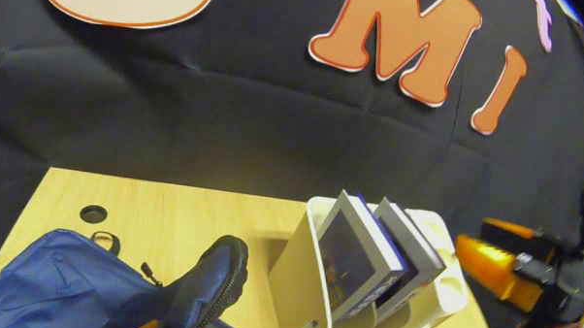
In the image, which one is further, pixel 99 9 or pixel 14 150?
pixel 14 150

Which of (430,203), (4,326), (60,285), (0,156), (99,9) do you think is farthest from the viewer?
(430,203)

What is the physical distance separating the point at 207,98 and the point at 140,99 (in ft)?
0.409

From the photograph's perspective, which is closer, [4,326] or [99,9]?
[4,326]

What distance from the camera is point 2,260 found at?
0.313 metres

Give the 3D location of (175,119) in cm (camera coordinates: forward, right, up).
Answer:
(56.2, -21.9, 10.0)

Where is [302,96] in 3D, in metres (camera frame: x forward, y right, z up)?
(0.586, 0.026, 0.143)

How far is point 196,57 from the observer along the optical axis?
0.476 meters

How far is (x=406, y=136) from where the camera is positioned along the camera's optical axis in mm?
736

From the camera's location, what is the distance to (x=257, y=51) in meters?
0.495

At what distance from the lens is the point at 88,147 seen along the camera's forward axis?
1.828 feet

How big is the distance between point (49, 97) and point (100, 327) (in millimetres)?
472

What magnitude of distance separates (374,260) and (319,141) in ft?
1.206

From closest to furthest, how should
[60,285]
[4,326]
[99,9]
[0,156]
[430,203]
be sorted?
1. [4,326]
2. [60,285]
3. [99,9]
4. [0,156]
5. [430,203]

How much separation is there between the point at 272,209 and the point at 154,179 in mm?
289

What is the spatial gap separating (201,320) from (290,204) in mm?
664

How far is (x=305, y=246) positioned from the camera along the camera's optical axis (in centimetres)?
46.7

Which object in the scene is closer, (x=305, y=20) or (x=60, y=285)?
(x=60, y=285)

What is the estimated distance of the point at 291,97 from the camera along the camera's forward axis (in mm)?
582

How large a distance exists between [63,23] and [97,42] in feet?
0.234

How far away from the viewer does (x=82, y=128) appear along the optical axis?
0.518 metres

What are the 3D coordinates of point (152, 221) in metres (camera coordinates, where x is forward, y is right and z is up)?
(0.552, -0.268, -0.129)

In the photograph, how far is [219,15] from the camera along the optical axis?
1.411 feet
